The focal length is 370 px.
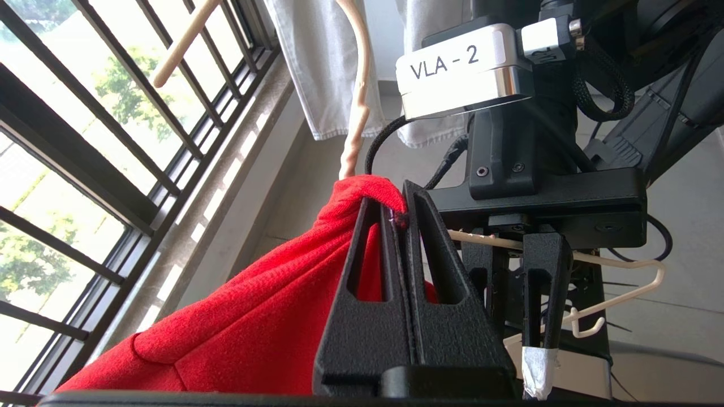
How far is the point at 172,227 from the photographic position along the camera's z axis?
998mm

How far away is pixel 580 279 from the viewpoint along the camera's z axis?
575 mm

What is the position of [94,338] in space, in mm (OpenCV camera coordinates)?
(-592, 288, 802)

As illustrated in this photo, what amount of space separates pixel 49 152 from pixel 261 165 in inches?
23.37

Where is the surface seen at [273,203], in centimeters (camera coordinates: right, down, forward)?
(-32.4, -1.5, 132.1)

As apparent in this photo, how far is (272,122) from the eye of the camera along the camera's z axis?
124.8 cm

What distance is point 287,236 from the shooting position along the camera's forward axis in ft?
4.15

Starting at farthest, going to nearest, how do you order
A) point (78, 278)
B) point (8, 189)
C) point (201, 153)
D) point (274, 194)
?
point (274, 194), point (201, 153), point (78, 278), point (8, 189)

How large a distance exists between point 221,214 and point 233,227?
95 millimetres

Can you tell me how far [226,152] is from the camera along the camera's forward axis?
45.15 inches

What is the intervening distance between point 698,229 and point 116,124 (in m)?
1.59

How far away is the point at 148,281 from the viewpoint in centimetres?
92.0

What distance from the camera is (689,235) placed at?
3.586 feet

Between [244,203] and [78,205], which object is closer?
[78,205]

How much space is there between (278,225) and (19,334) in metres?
0.71

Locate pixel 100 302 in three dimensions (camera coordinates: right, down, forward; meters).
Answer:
(-0.605, 0.217, 0.838)

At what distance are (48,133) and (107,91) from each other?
17.2 centimetres

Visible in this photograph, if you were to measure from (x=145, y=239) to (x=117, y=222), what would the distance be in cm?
7.8

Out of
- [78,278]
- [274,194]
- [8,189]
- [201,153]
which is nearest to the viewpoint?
[8,189]

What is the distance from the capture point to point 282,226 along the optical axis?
1.28 m

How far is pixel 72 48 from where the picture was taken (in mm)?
721

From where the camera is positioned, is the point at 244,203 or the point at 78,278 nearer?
the point at 78,278

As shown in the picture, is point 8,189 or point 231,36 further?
point 231,36
